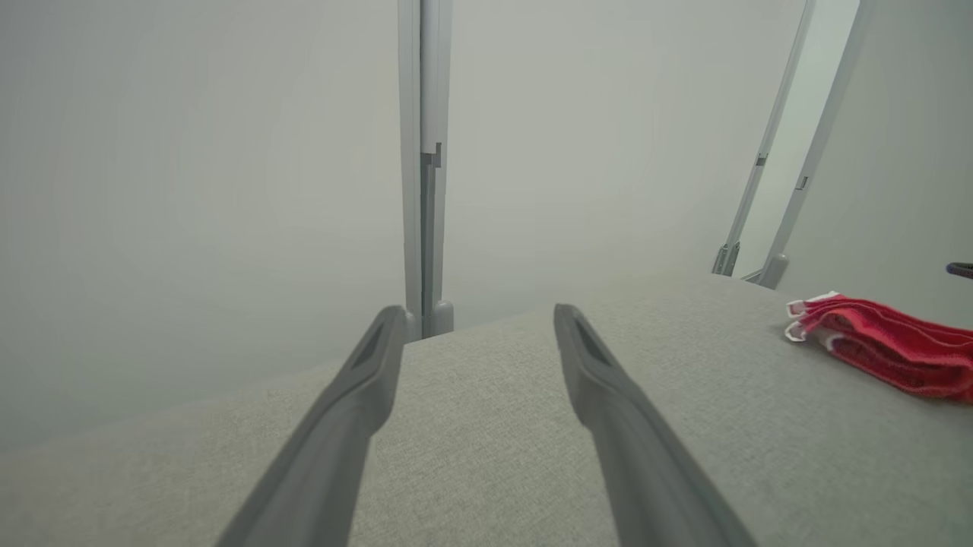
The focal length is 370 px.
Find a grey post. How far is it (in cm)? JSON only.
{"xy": [426, 167], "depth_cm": 55.0}
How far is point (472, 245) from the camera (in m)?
0.648
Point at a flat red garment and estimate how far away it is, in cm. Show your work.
Location: (889, 345)
Endpoints: (873, 376), (893, 309)
Span in the image = √((893 - 873)² + (376 - 309)²) = 70 px
Physical span ≈ 5.9 cm
Distance from the camera = focal length · physical span / span in the image = 370 · 5.9 / 70 = 31.2 cm
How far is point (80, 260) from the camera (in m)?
0.361
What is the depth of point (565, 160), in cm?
67.4
